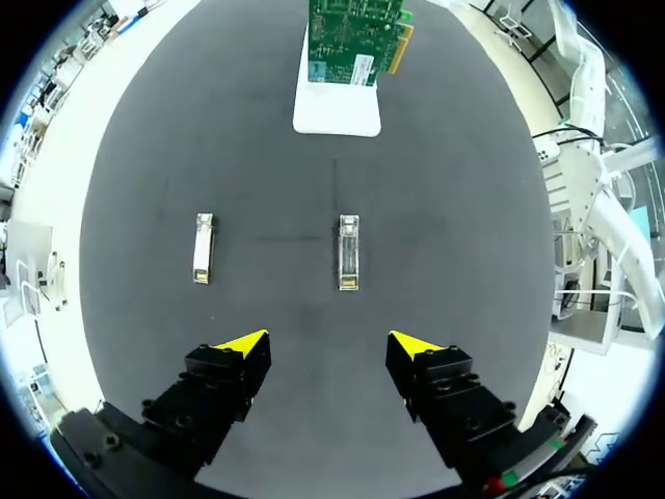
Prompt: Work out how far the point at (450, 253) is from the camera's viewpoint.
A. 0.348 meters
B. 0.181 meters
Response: B.

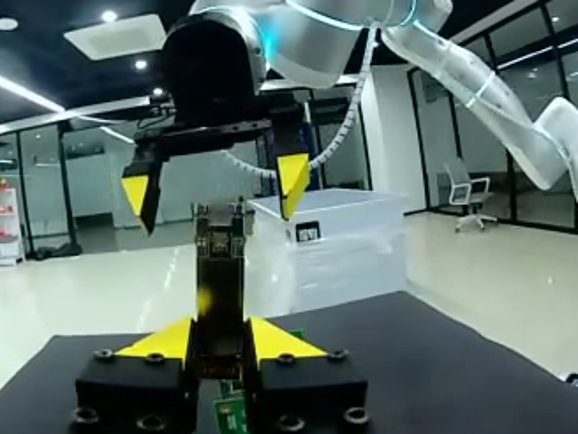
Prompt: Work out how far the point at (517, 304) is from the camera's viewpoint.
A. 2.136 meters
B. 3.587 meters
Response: A.

